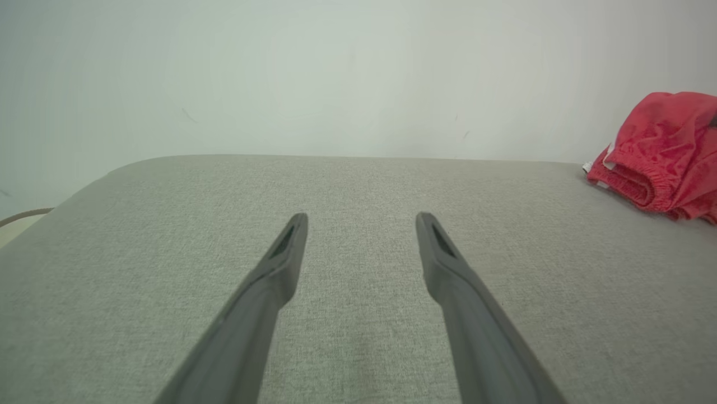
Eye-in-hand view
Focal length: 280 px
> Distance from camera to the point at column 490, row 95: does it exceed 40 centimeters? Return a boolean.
True
